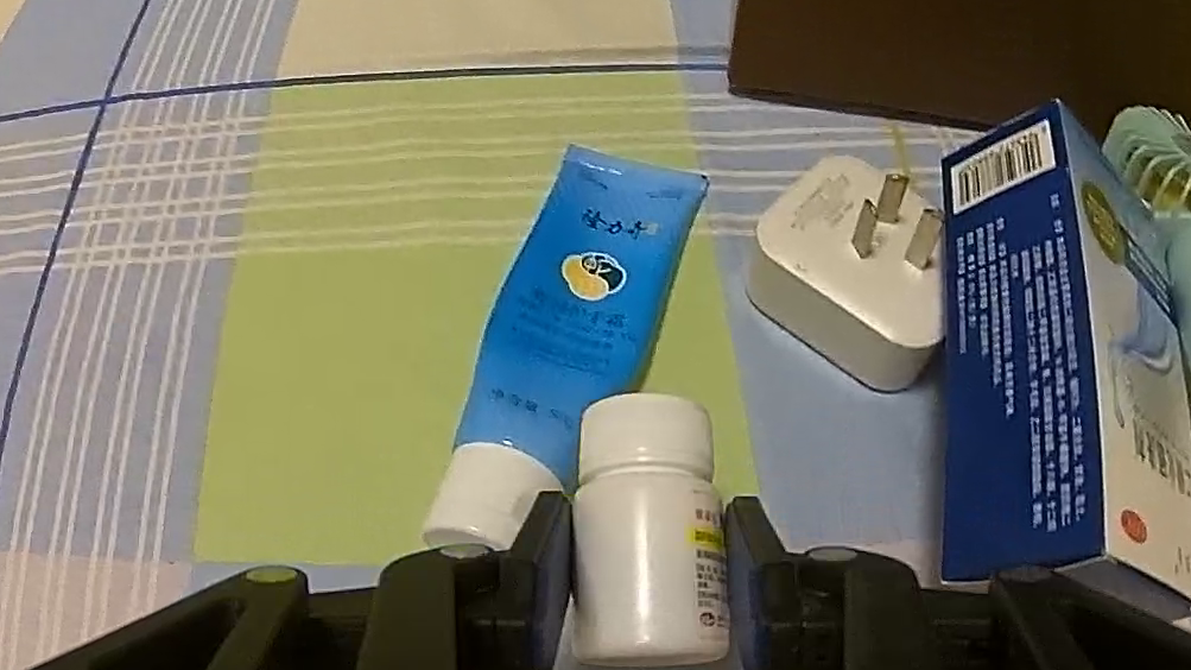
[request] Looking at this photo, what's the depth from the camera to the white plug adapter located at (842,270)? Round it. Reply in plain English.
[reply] It's roughly 9 inches from the lens.
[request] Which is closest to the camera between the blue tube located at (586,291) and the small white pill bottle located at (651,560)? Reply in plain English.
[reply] The small white pill bottle sits closer.
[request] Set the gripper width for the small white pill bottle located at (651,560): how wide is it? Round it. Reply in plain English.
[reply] Something like 1 inch.
